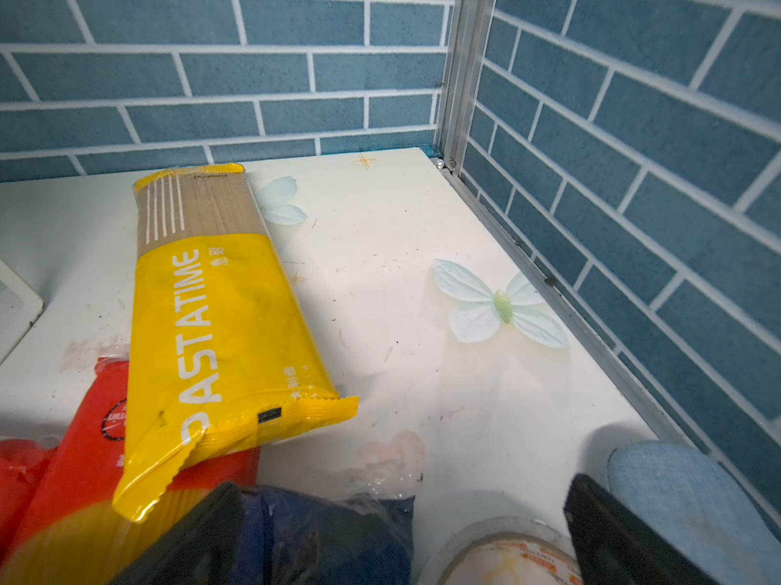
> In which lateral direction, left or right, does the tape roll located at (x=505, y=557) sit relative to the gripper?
It's right for the tape roll located at (x=505, y=557).
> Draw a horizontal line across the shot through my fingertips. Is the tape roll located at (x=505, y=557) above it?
No.
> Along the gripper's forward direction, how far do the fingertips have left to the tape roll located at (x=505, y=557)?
Still 2.0 cm.
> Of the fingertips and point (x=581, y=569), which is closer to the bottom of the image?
Point (x=581, y=569) is closer to the bottom edge than the fingertips.
